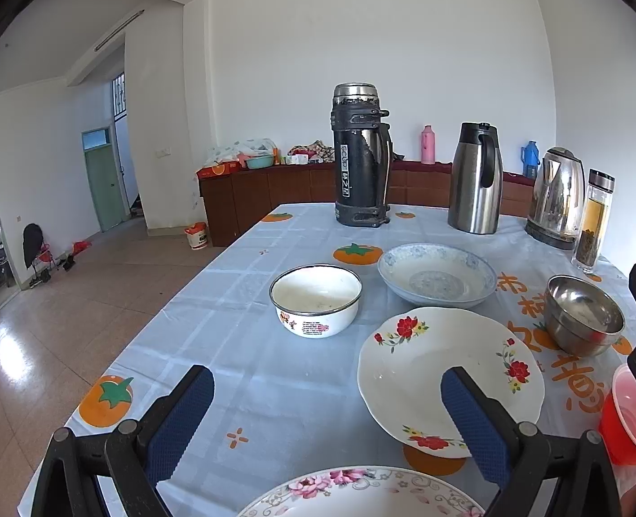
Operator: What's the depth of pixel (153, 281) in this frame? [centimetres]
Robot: 227.0 centimetres
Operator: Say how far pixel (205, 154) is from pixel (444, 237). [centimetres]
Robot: 298.4 centimetres
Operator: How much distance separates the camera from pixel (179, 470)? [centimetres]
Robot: 15.3 centimetres
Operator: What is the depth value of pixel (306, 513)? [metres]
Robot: 0.119 metres
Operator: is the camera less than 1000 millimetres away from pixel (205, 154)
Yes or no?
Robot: no
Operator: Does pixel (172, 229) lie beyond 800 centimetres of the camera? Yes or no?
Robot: no
